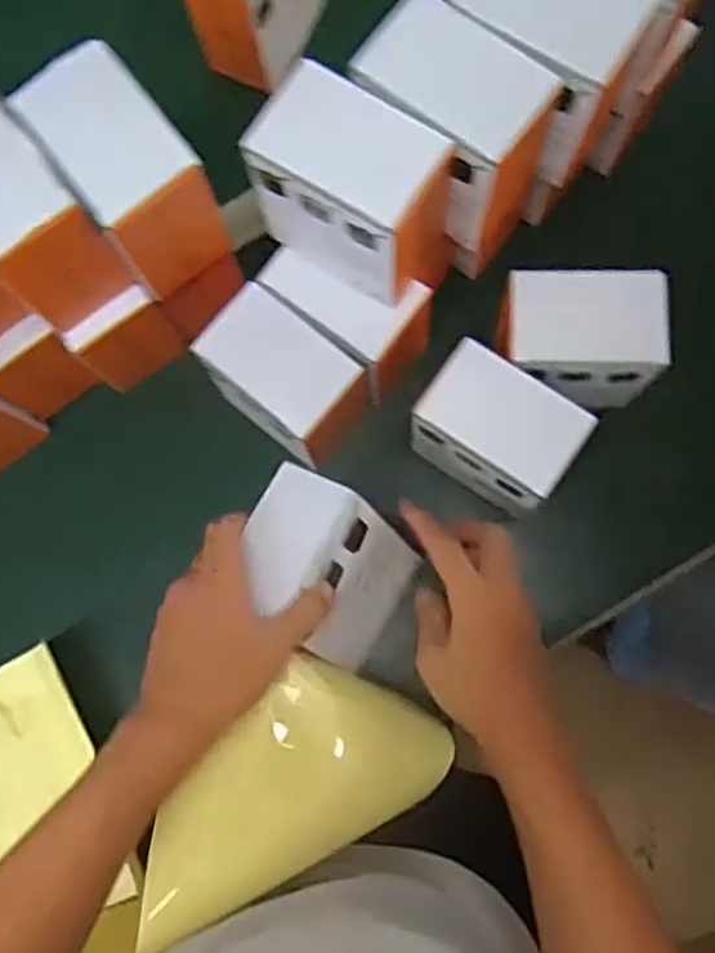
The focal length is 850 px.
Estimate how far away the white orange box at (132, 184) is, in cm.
50.7
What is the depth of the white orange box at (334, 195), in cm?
51.1
